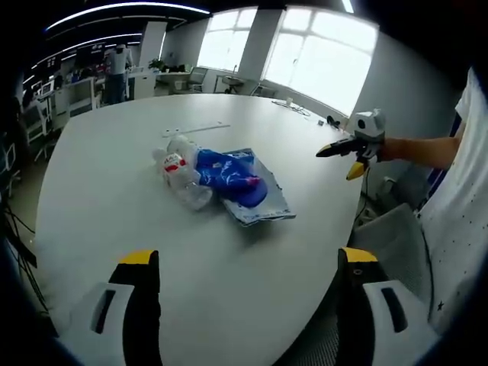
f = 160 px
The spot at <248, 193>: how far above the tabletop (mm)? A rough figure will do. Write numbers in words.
thirty-three millimetres

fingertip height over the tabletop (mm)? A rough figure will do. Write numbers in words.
one hundred eighteen millimetres

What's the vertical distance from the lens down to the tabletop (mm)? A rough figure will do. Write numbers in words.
two hundred thirty-two millimetres

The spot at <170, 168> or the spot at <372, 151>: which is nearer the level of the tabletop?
the spot at <170, 168>

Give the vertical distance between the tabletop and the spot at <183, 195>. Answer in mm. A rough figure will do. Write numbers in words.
sixteen millimetres

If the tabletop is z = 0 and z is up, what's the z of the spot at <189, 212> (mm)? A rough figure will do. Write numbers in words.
zero millimetres

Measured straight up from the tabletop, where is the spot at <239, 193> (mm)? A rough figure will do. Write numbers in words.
thirty-one millimetres

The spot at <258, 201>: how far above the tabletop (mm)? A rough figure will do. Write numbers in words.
twenty-eight millimetres

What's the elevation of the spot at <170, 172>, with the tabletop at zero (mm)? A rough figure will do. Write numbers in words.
forty-six millimetres

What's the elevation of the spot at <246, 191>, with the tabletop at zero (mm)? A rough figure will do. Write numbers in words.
thirty-three millimetres

